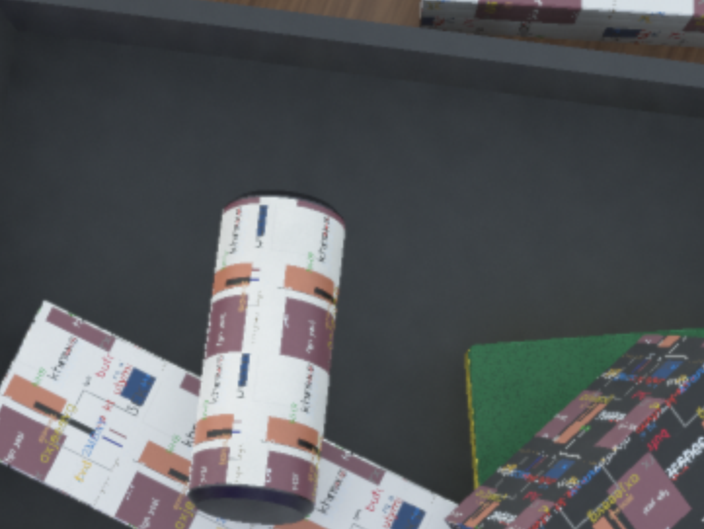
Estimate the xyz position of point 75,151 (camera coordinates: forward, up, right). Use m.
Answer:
(0.987, 0.053, -0.129)

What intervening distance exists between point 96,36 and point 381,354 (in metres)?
0.20

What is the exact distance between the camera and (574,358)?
0.94 metres

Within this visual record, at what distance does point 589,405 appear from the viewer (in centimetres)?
89.3

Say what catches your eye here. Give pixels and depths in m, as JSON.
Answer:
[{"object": "box", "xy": [634, 496], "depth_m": 0.839}, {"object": "can", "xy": [268, 360], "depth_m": 0.867}]

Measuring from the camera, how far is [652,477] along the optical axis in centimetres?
84.2

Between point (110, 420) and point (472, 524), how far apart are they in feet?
0.53

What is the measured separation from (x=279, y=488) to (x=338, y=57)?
213 mm

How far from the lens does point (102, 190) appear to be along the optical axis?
3.234 ft

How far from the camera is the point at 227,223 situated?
901 mm

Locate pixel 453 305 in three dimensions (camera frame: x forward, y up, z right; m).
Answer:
(0.980, -0.019, 0.047)

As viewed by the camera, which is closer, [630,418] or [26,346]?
[630,418]

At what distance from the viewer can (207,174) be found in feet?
3.24

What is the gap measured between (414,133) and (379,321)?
0.293 ft

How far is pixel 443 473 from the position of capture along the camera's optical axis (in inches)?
38.30

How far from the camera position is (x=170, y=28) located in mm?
940
